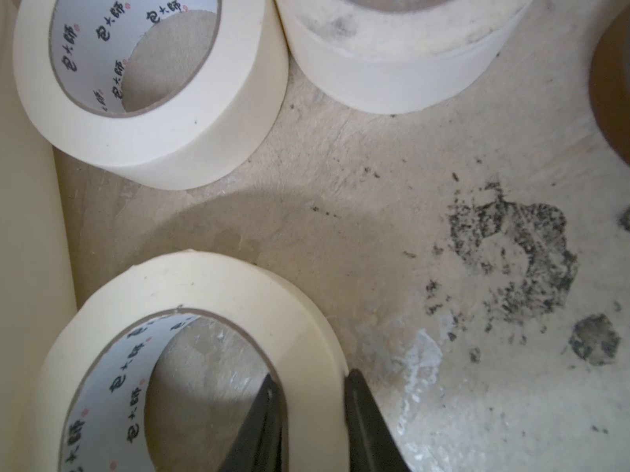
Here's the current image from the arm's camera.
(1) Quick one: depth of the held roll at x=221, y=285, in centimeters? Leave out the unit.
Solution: 9.3
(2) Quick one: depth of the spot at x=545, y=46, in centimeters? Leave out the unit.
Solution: 12.2
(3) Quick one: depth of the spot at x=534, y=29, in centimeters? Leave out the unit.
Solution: 12.3
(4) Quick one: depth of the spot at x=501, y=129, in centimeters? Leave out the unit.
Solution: 12.1
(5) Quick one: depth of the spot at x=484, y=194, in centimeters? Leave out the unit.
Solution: 12.0
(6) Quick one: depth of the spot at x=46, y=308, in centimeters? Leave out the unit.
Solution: 11.4
